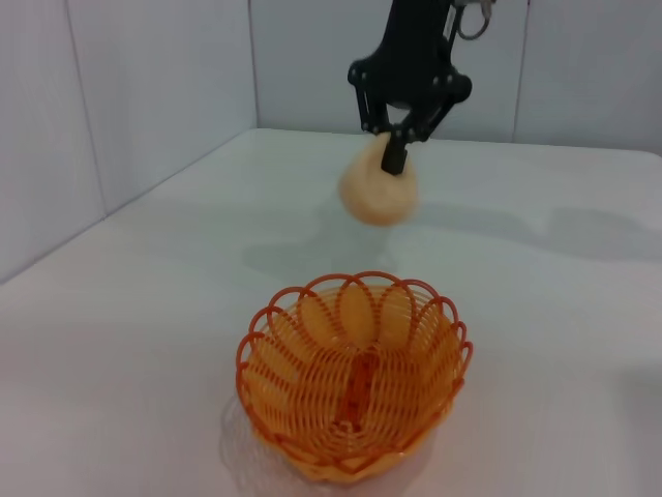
The scene depth at the wall near (154,93) is 71 cm.
The nearer to the camera, of the point at (594,449) and the point at (319,331), is the point at (594,449).
The camera sees the point at (437,168) at a depth of 80 cm.
